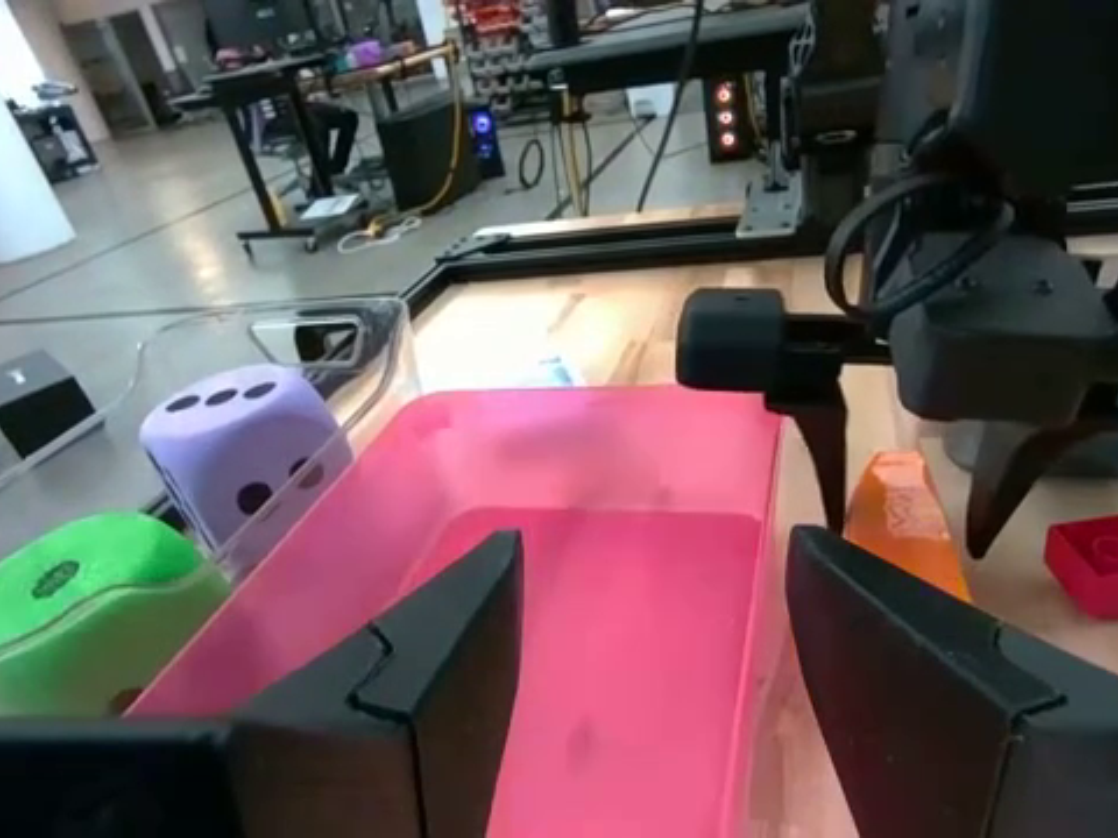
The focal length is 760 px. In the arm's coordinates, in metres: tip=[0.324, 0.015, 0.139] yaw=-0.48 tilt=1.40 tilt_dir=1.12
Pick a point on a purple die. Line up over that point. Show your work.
Purple die: pixel (241, 429)
Where the gripper would land: below the image
Error right in the image ~ -0.195 m
Error up in the image ~ 0.225 m
Image right, in the arm's axes = (cos(yaw), sin(yaw)) = (cos(-0.48), sin(-0.48)) = (0.887, -0.462)
Image up, in the arm's axes = (-sin(yaw), cos(yaw)) = (0.462, 0.887)
Move = error right * image right + error up * image up = -0.195 * (0.887, -0.462) + 0.225 * (0.462, 0.887) = (-0.069, 0.290) m
New position = tip + move = (0.324, 0.015) + (-0.069, 0.290) = (0.255, 0.305) m
Length of the move = sqrt((-0.069)**2 + 0.290**2) = 0.298 m
Lined up already (within 0.02 m)? 0.298 >= 0.02, so no
